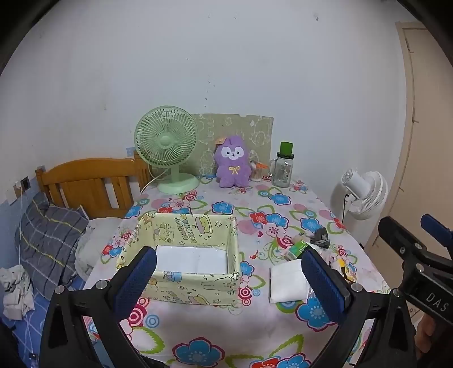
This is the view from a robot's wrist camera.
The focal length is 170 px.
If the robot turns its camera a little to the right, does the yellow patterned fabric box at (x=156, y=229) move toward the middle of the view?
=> no
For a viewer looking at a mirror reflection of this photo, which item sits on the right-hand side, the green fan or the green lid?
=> the green fan
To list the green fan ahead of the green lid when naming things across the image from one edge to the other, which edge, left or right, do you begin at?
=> left
